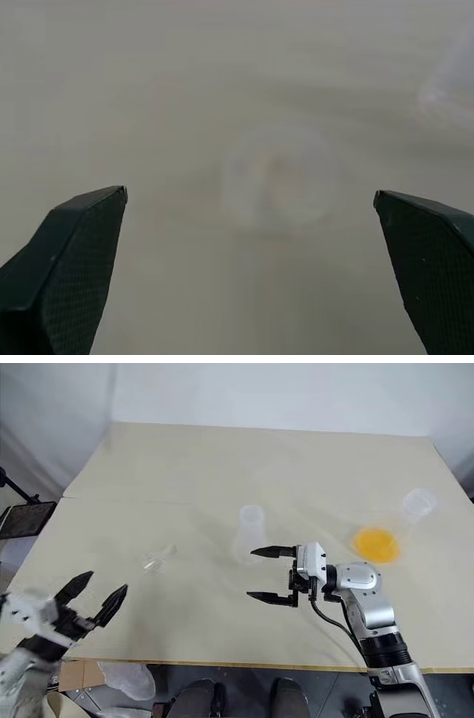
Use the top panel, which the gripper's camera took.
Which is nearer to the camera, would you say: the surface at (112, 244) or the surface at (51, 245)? In this photo, of the surface at (112, 244) and the surface at (51, 245), the one closer to the camera is the surface at (51, 245).
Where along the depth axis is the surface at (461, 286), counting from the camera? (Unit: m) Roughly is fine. From the viewpoint of this photo, the surface at (461, 286) is 0.07 m away.
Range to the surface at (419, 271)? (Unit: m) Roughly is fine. Measured from the camera, the surface at (419, 271) is 0.08 m away.
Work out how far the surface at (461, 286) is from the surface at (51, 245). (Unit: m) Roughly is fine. The vector from the surface at (461, 286) to the surface at (51, 245) has a length of 0.07 m.
